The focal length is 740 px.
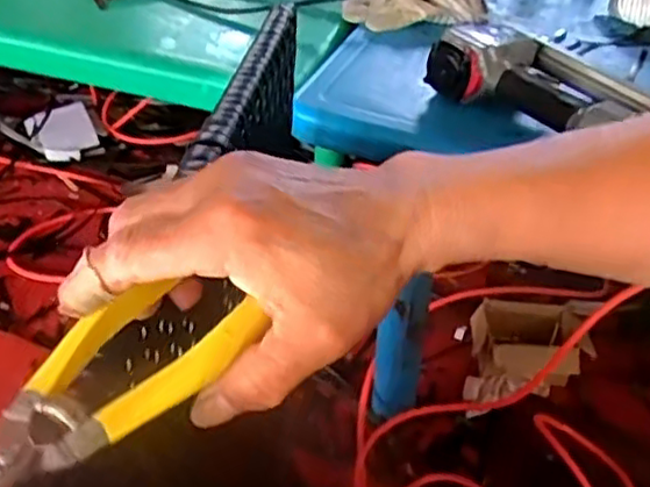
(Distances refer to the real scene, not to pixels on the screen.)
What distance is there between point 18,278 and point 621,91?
92.0 centimetres

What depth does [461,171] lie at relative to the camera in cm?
29.2

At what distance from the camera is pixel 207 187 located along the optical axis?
26.1cm

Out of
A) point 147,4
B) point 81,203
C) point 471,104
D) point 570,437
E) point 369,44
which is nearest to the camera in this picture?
point 471,104

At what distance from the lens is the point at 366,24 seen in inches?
33.10

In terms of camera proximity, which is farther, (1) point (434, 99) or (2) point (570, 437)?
(2) point (570, 437)

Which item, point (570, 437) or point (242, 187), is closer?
point (242, 187)

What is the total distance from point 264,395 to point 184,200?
73mm

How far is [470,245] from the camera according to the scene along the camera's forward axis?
0.279m

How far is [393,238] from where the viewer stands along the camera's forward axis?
26.4cm

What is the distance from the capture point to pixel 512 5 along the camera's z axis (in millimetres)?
932

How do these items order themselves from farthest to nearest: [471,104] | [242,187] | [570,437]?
[570,437] → [471,104] → [242,187]

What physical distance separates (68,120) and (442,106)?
105.2cm

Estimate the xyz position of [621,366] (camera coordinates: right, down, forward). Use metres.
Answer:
(0.436, 0.180, 1.103)

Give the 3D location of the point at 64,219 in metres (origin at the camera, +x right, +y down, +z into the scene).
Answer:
(-0.461, -0.044, 1.317)

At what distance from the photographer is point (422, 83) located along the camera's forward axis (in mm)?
724

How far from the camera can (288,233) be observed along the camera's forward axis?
24.8 centimetres

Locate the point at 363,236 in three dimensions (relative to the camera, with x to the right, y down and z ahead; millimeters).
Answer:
(13, -3, 257)

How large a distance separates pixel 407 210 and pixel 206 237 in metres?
0.075

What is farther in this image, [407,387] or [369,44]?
[407,387]

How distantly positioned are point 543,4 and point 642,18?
0.125m

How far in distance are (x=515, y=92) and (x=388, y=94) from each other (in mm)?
123

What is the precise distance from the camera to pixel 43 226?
50.29 inches
